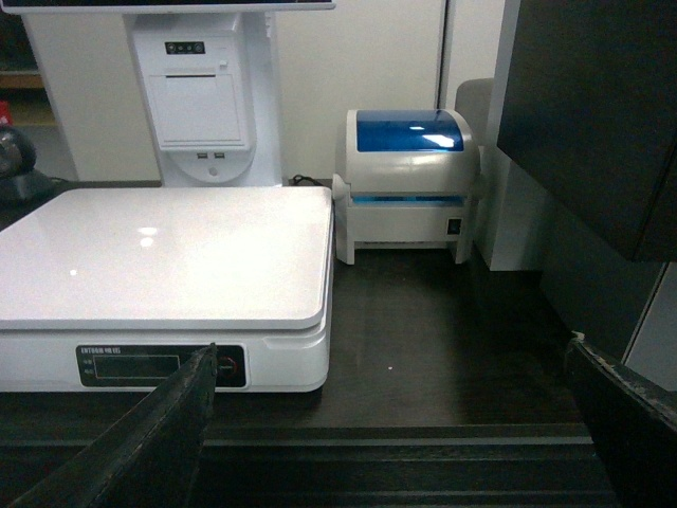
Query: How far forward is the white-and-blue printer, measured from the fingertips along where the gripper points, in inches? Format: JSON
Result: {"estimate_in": 16.2}
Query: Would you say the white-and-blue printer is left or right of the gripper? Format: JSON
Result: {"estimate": "right"}
